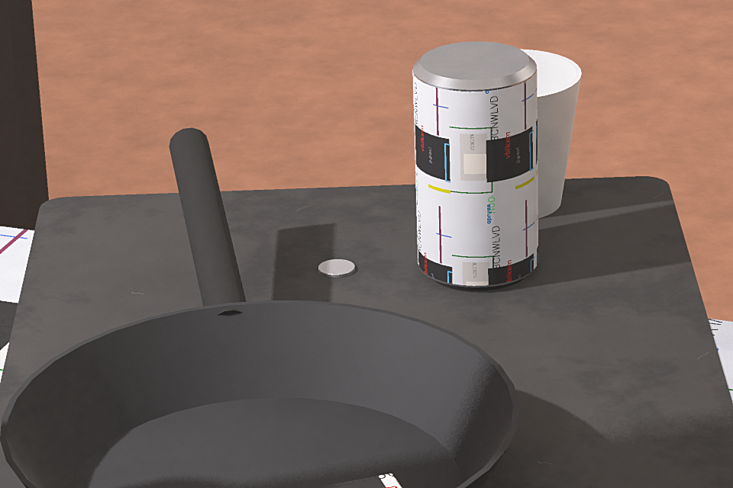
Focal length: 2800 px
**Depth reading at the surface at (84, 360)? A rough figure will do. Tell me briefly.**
About 1.4 meters.

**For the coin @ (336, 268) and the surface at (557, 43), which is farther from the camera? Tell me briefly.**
Farther: the surface at (557, 43)

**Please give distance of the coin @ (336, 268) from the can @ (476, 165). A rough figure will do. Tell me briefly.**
Around 0.1 meters.

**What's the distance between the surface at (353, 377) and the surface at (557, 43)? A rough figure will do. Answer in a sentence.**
I get 2.8 meters.

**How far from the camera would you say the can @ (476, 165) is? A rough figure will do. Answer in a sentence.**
I'd say 1.5 meters.

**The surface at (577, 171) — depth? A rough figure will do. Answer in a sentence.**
I'd say 3.7 meters.

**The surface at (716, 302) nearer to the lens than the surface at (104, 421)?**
No.

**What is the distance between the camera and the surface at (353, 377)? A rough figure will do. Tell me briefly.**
1.4 meters from the camera.

